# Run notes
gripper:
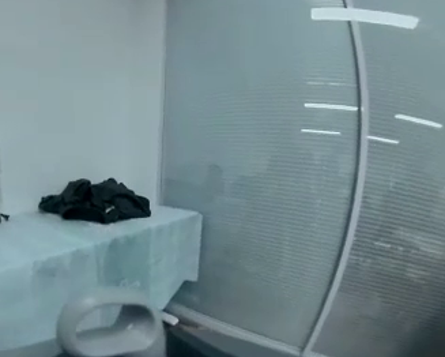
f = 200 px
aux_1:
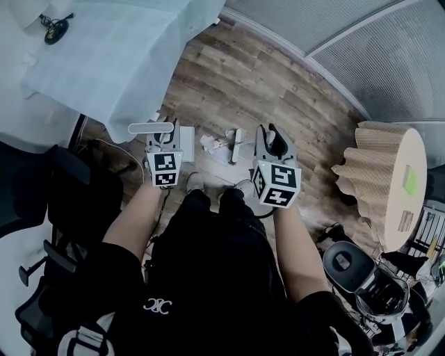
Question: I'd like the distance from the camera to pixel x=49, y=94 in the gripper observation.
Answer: Approximately 76.1 cm

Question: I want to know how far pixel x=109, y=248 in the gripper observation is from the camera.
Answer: Approximately 52.2 cm

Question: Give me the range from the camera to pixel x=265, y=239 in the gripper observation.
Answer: Approximately 105.6 cm

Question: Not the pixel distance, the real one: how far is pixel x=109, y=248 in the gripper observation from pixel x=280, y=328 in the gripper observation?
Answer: Approximately 105.2 cm

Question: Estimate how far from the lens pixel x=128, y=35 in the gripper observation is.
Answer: Approximately 123.9 cm

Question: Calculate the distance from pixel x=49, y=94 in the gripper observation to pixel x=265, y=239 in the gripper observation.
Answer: Approximately 130.8 cm

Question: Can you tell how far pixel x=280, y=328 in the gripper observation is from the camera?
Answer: Approximately 100.9 cm

